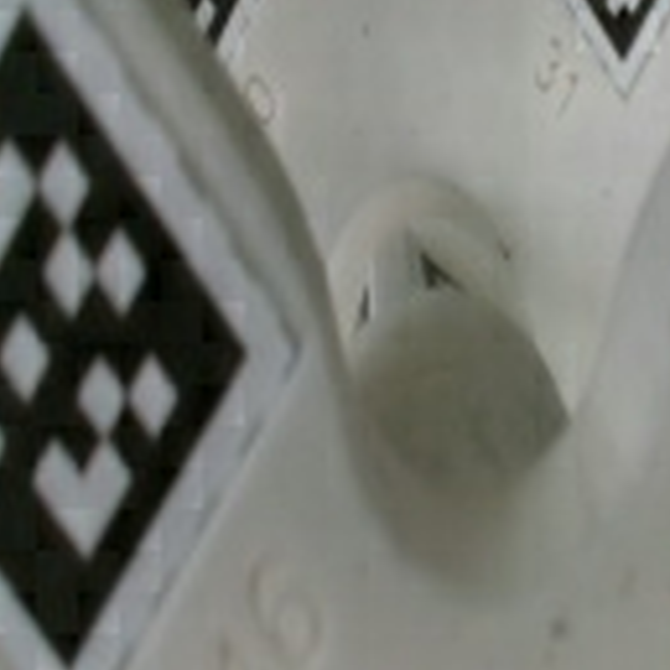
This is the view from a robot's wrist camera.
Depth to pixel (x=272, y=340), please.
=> about 2.3in
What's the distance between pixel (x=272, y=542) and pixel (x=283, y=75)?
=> about 4.1in
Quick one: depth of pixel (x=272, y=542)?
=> about 2.5in
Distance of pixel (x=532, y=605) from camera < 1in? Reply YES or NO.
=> NO
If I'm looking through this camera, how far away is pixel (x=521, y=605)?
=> about 2.5in
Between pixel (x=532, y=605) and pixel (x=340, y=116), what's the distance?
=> about 4.2in
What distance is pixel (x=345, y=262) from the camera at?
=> about 6.4in
